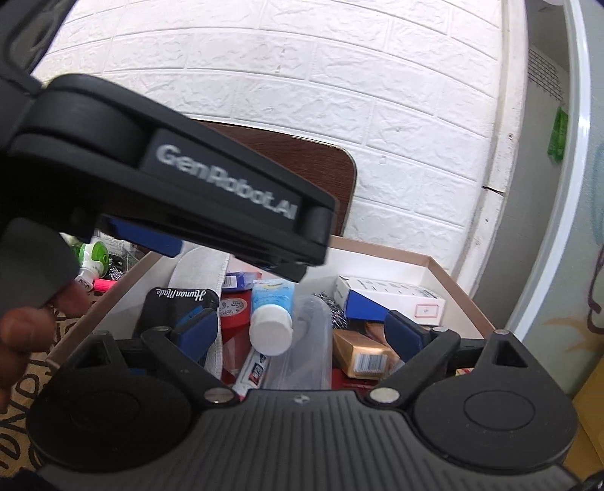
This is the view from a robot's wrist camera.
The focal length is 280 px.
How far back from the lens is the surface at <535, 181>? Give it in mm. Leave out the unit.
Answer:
344
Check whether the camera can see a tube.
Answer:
yes
